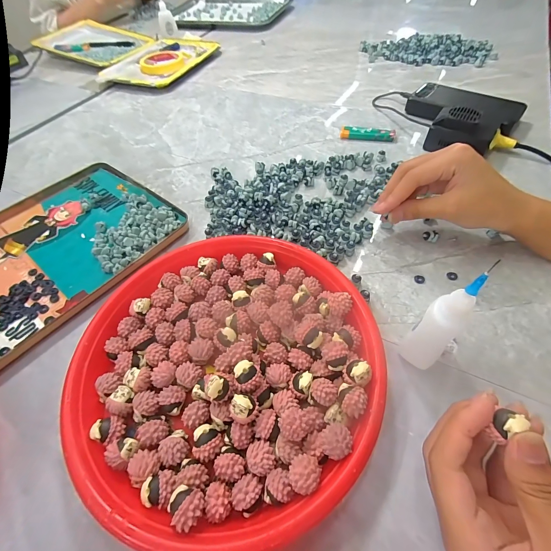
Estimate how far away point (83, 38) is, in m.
0.720
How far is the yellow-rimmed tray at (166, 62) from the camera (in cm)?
66.7
